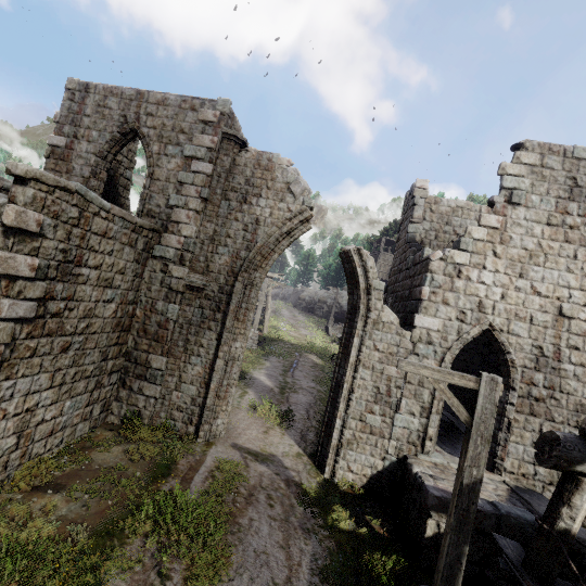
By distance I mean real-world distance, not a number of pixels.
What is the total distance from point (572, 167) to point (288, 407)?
11882 mm

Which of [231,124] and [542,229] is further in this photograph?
[231,124]

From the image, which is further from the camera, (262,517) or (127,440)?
(127,440)

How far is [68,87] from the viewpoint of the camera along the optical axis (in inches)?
449

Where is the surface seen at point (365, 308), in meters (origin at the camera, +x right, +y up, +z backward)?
(2.13, -0.46, -10.55)

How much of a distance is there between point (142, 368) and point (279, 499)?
5.44 m

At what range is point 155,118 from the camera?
1107 centimetres

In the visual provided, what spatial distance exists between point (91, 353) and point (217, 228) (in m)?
5.15

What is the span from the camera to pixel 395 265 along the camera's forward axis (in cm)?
1557

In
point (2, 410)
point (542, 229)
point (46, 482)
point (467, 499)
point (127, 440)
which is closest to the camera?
point (467, 499)

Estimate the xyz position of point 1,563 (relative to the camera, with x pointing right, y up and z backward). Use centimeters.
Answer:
(-464, -430, -538)

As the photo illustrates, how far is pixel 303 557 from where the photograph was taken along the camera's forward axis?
7190mm

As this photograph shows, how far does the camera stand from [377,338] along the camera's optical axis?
1060cm

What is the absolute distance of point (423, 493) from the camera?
8345 millimetres

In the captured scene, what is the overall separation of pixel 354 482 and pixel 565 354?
6959 mm

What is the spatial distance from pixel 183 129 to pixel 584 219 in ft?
40.4

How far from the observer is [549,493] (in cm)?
1002

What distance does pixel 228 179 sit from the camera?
1116 centimetres

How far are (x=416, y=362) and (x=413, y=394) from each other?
5.06 metres

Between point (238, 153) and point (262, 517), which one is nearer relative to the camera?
point (262, 517)

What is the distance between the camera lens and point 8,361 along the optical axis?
6.50m

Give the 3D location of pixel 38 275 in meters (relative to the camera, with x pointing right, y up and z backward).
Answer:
(-5.09, 0.36, -6.63)

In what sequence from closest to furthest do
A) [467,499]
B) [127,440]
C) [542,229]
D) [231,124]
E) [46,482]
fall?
[467,499], [46,482], [127,440], [542,229], [231,124]
